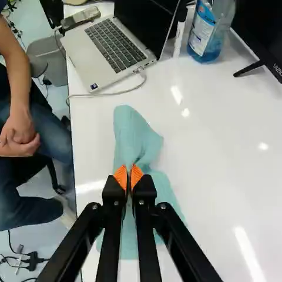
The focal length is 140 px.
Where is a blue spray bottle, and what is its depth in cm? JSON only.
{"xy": [209, 32], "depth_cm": 32.1}
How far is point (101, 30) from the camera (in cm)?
49.0
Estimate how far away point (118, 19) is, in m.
0.506
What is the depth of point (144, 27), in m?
0.412
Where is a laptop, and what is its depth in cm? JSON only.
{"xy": [113, 49], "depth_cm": 44.2}
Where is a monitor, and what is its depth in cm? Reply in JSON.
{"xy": [281, 35], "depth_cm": 26.1}
